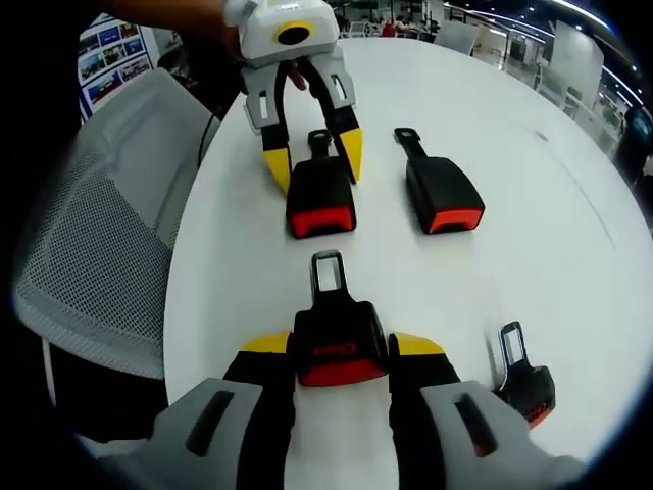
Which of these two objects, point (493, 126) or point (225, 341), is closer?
point (225, 341)

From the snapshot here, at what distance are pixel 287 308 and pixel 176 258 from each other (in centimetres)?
13.4

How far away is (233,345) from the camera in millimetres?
128

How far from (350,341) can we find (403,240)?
0.091 metres

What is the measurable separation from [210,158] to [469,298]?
0.350m

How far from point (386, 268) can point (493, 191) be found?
5.94 inches

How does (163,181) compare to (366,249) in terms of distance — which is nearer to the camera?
(366,249)

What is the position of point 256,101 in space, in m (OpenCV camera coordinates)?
(-0.065, -0.117, 0.148)

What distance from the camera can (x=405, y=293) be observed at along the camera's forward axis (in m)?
0.137

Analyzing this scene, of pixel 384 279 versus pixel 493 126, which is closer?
pixel 384 279

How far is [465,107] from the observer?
0.287 metres

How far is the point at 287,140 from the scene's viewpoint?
0.169m

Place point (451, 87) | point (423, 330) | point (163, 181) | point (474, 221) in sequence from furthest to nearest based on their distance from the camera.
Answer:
point (451, 87) → point (163, 181) → point (474, 221) → point (423, 330)

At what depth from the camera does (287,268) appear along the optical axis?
0.516 feet

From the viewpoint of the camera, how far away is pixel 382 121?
0.258 meters

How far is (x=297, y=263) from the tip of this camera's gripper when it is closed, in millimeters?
63

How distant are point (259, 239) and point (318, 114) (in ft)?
0.733

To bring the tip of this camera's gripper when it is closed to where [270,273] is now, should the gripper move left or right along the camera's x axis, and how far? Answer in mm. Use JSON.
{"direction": "left", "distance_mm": 51}

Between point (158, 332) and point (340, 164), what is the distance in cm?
24.3

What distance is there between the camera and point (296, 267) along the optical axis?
157mm

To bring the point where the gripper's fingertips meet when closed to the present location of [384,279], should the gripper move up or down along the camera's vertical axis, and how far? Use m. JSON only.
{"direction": "up", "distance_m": 0.034}

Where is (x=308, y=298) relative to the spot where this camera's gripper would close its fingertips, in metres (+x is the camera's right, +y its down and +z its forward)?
(-0.021, -0.021, 0.018)

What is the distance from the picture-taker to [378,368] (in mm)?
91

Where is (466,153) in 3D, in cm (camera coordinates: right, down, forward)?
(16.3, -10.4, 21.1)

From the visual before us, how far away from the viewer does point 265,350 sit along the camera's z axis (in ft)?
0.283

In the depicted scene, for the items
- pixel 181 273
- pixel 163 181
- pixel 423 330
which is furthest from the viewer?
pixel 163 181

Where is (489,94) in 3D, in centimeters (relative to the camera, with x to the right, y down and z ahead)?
(40.5, -37.7, 34.9)
